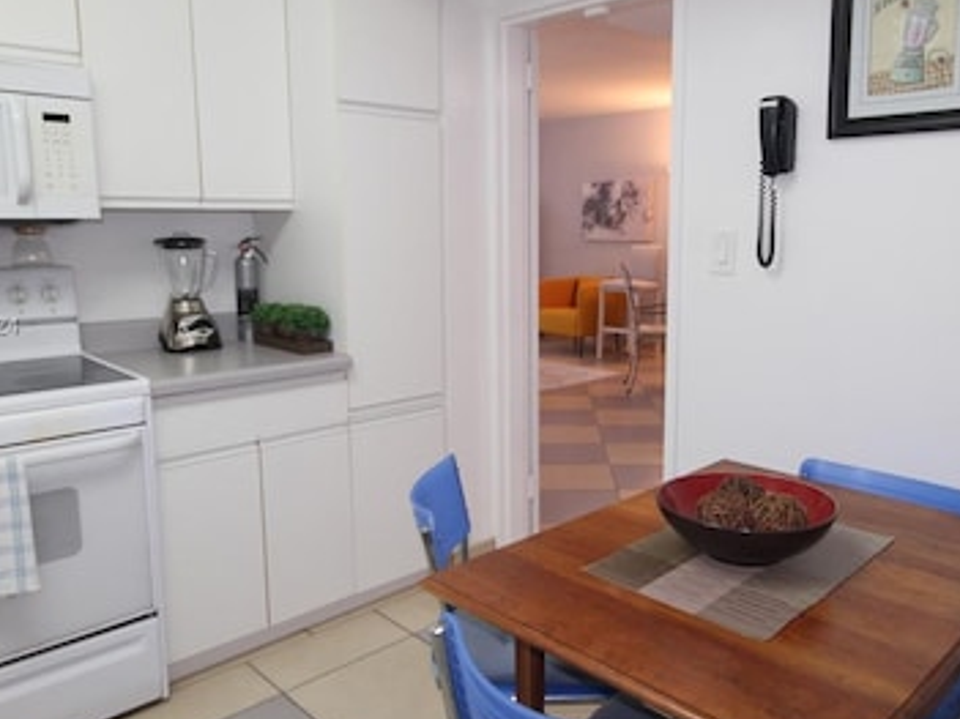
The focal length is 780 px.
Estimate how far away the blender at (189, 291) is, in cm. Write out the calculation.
Edges: (174, 234), (190, 352)
Real size ≈ 40.1 cm
Apparent size = √((190 - 174)² + (352 - 234)²) = 119 px
Depth = focal length × real size / apparent size = 780 × 40.1 / 119 = 262.8 cm
